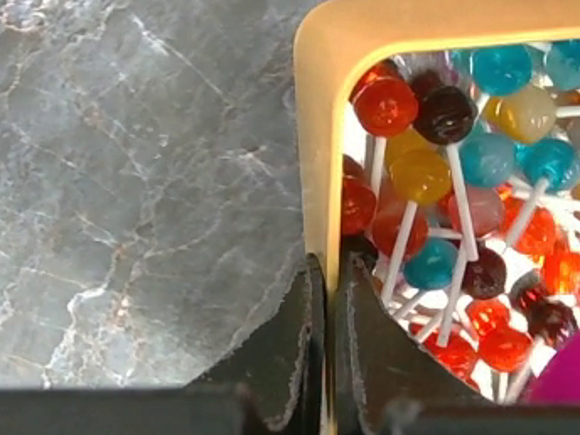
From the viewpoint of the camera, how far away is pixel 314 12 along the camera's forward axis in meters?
0.159

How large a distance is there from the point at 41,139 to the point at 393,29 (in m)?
0.104

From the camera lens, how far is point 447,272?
0.167 metres

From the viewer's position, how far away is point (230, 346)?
7.94 inches

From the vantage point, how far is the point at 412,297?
0.174 metres

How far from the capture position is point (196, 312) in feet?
0.645

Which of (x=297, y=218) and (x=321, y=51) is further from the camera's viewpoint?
(x=297, y=218)

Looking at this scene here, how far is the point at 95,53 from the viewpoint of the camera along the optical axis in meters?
0.168

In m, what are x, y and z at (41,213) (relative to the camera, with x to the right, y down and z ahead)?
(-0.066, -0.001, 0.182)

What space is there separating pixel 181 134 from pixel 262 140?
2.1cm

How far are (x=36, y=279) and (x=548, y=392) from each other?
0.455 feet

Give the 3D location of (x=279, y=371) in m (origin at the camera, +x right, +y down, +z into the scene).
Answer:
(-0.001, 0.020, 0.085)

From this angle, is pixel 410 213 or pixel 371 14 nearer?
pixel 371 14

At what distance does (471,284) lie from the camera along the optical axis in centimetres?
17.0

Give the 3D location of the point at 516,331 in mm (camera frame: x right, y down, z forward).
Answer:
(62, 31, 177)

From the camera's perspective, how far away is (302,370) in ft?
0.284

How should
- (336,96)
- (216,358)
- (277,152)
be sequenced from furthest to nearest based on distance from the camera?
(216,358)
(277,152)
(336,96)

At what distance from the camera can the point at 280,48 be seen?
0.171 m

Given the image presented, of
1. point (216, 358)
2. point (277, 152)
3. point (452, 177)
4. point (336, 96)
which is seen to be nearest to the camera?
point (336, 96)

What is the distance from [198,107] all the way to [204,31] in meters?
0.020

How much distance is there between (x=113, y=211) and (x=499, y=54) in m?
0.108

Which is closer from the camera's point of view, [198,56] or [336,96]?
[336,96]

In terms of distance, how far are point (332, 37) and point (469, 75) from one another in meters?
0.043
